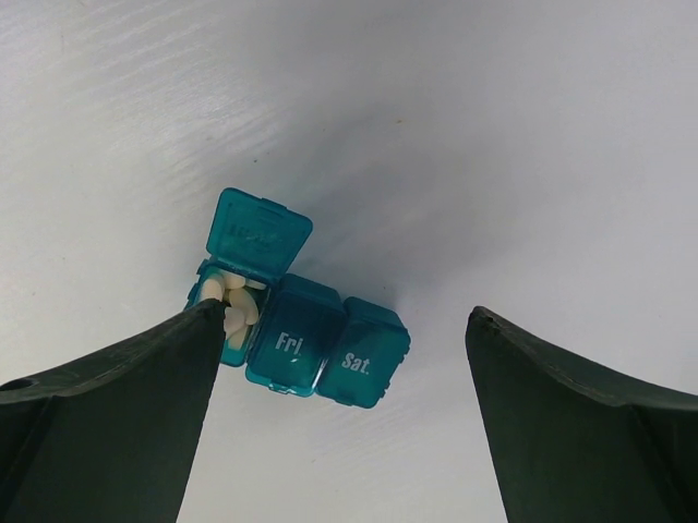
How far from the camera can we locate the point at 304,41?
14.8 centimetres

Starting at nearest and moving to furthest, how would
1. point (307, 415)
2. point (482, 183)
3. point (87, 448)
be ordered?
point (87, 448) < point (482, 183) < point (307, 415)

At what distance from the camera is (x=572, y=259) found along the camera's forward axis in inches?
7.54

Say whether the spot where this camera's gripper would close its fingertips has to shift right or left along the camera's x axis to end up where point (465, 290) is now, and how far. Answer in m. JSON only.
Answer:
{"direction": "right", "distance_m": 0.054}

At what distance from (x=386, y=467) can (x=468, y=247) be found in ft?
0.40

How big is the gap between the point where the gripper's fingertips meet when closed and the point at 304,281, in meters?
0.03

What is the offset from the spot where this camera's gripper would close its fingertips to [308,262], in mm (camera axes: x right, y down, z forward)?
(-15, -18, 26)

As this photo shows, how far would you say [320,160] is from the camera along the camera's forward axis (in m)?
0.16

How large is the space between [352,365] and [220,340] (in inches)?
2.03

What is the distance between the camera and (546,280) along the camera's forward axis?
19.3 cm

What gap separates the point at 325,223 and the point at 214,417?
4.10 inches

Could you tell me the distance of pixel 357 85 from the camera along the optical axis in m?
0.15

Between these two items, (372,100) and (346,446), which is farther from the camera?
(346,446)

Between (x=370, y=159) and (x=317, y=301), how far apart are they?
58 mm

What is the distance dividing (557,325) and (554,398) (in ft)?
0.43

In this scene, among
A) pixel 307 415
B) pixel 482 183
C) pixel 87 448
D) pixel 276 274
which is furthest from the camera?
pixel 307 415

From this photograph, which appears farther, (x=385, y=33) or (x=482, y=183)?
(x=482, y=183)

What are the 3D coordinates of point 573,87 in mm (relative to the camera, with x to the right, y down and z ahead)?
(87, -68, 166)

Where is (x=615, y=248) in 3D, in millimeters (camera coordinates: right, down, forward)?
(121, -5, 193)

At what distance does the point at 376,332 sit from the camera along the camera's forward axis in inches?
6.48

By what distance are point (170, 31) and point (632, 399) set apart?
0.16 m

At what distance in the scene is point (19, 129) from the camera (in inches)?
5.74

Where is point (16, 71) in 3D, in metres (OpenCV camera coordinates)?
(-0.111, -0.063, 0.140)

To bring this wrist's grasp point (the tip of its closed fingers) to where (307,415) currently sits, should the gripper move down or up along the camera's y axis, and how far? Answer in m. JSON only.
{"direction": "down", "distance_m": 0.055}

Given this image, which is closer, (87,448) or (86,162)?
(87,448)

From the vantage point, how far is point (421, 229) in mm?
177

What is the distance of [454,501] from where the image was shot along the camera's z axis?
0.23 m
